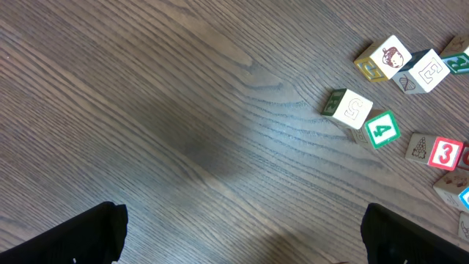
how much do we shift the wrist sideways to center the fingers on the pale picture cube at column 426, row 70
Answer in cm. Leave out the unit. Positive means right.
+18.3
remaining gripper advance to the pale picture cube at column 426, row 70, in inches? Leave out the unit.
6.2
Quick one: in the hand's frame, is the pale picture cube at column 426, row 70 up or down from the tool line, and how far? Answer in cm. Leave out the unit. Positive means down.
-2.6
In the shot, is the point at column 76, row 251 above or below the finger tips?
below
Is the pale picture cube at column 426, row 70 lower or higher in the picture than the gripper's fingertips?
higher
